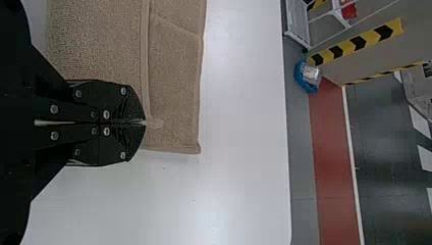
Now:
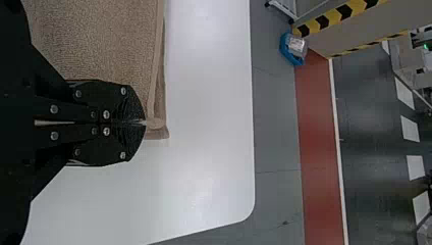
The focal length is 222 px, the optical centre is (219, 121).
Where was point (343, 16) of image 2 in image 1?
[357, 47]
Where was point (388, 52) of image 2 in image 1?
[401, 81]
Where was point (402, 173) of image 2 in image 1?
[423, 207]
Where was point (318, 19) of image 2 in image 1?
[332, 49]
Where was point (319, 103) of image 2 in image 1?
[333, 131]
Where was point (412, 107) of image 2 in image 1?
[428, 136]
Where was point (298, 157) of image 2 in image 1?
[313, 186]
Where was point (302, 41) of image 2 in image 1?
[316, 69]
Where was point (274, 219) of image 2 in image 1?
out of view
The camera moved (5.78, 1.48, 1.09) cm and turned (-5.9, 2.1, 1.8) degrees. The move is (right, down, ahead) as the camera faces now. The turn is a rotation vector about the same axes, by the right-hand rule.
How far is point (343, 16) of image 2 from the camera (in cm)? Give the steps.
In image 1: (357, 47)
Lens distortion: small
Corrected for the turn = (357, 47) rotated by (5.9, -2.1, -1.8) degrees = (349, 18)
Parallax in x = 349 - 343 = 6 px, too small to triangulate
Depth ≈ 191.5 cm
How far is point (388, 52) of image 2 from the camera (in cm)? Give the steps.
In image 1: (401, 81)
Lens distortion: small
Corrected for the turn = (401, 81) rotated by (5.9, -2.1, -1.8) degrees = (390, 53)
Parallax in x = 390 - 388 = 2 px, too small to triangulate
Depth ≈ 525.3 cm
